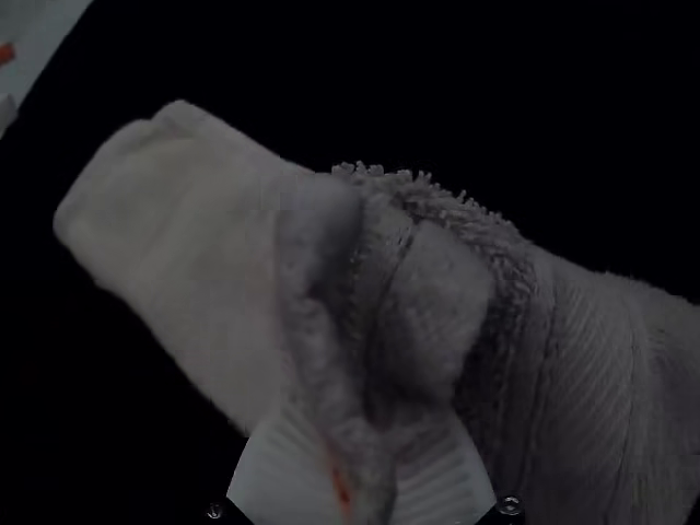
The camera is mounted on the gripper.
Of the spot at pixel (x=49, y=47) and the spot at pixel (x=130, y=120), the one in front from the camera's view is the spot at pixel (x=130, y=120).
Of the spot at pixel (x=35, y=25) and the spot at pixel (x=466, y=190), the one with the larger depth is the spot at pixel (x=35, y=25).
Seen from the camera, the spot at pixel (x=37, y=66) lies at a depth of 0.487 m.
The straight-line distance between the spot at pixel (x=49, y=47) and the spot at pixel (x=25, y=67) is 0.045 m.
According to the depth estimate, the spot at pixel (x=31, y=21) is 0.569 m from the camera.
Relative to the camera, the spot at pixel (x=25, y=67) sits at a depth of 0.507 m.
